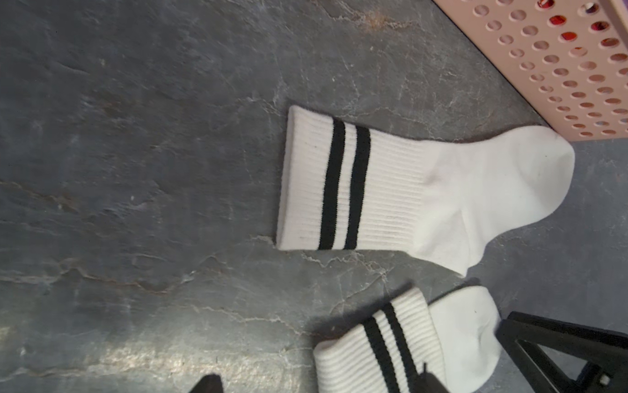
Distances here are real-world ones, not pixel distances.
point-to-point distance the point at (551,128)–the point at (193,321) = 0.319 m
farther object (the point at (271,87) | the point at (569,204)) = The point at (569,204)
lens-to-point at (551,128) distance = 0.278 m
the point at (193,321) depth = 0.149 m
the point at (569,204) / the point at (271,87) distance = 0.330 m
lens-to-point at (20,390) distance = 0.118 m
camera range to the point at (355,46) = 0.191 m
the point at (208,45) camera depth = 0.151 m
